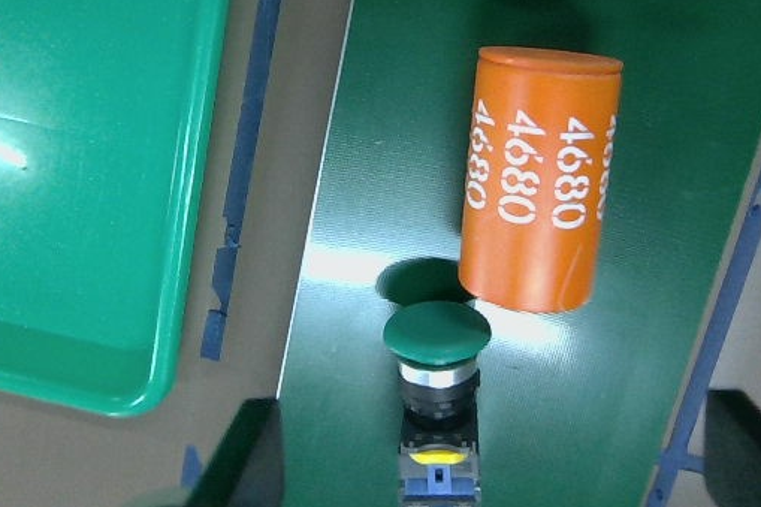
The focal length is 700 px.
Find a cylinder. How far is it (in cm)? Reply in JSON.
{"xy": [538, 181], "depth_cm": 20.8}
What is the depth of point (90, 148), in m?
0.322
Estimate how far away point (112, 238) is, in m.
0.332
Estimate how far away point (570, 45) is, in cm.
23.7
